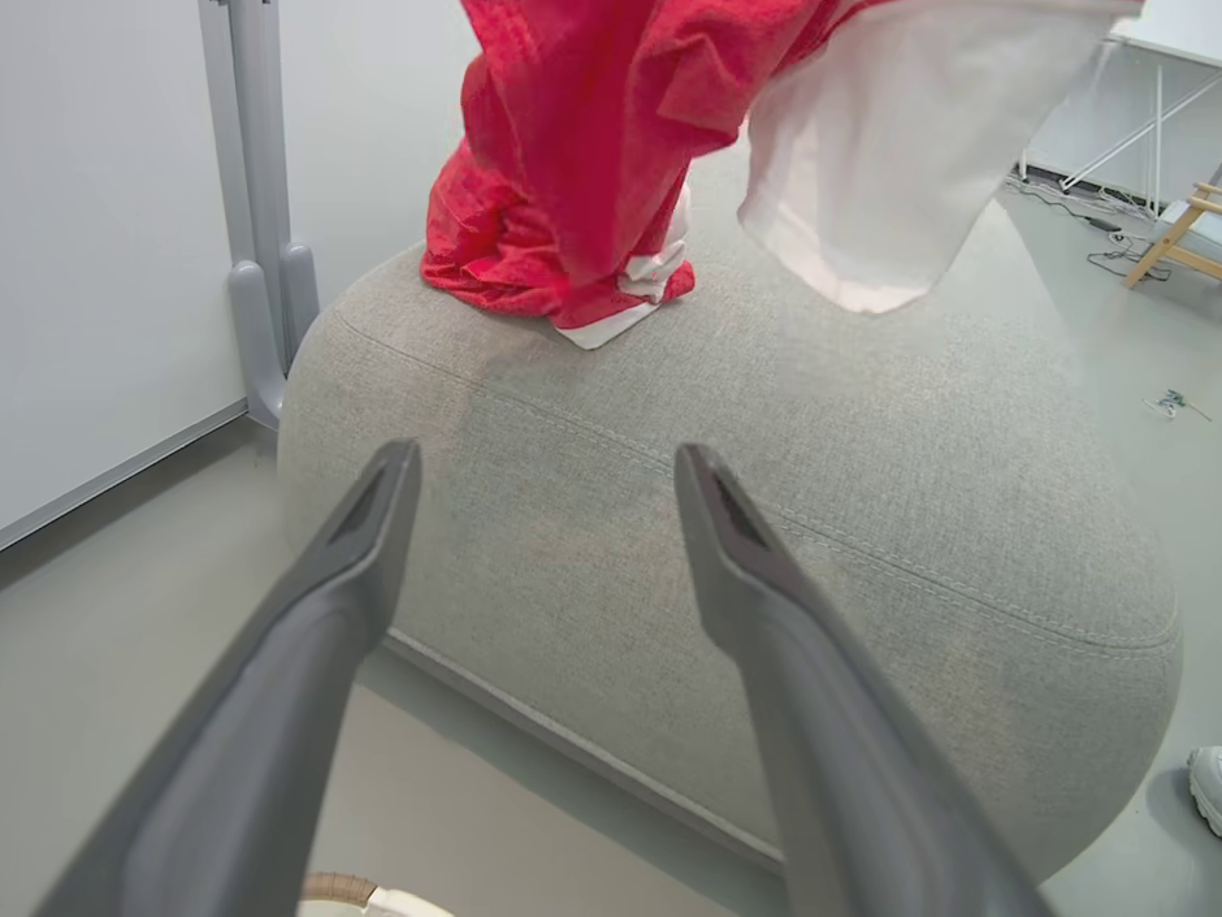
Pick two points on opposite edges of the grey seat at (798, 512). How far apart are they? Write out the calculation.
Actual size ≈ 51.6 cm
Opposite edges: (285, 408), (1170, 589)
Size in pixels = √((1170 − 285)² + (589 − 408)²) = 903 px
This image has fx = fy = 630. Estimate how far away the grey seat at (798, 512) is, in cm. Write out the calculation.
Depth = focal length × actual size ÷ size in pixels = 630 × 51.6 ÷ 903 = 36.0 cm
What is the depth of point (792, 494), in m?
0.319
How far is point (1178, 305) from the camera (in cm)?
214.5
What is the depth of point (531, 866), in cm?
45.4
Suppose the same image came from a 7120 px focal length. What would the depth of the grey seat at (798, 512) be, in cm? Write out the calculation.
Depth = focal length × actual size ÷ size in pixels = 7120 × 51.6 ÷ 903 = 406.9 cm
